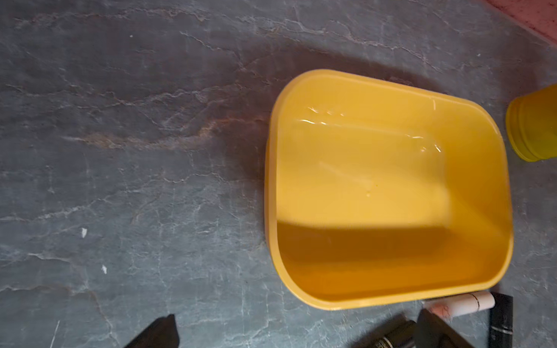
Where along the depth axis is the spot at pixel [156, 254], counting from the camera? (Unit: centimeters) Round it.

21

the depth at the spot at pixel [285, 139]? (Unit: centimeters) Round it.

24

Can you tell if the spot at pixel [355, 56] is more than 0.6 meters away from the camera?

No.

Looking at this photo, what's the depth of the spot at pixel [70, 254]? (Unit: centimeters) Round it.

19

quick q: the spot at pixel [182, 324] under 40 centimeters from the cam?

Yes.

